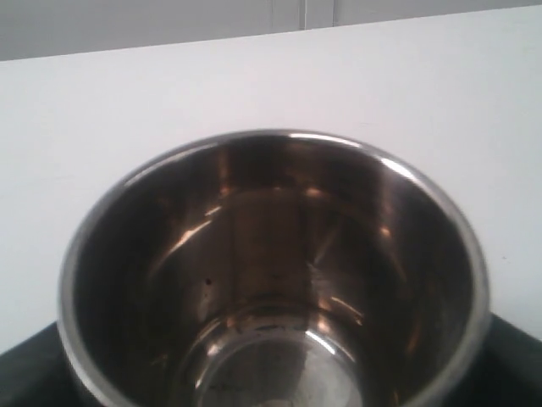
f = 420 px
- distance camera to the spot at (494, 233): 20.1 cm.
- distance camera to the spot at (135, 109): 28.5 cm.
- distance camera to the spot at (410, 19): 38.2 cm.
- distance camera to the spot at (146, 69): 32.6 cm.
